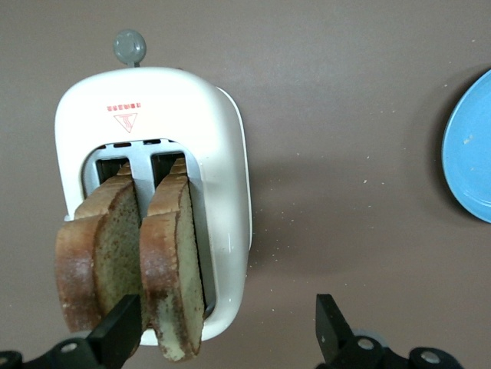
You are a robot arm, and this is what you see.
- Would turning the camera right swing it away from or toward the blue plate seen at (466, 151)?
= toward
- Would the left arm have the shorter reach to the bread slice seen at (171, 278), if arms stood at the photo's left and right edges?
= yes
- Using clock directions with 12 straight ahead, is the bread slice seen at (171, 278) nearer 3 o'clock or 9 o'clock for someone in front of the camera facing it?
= 3 o'clock
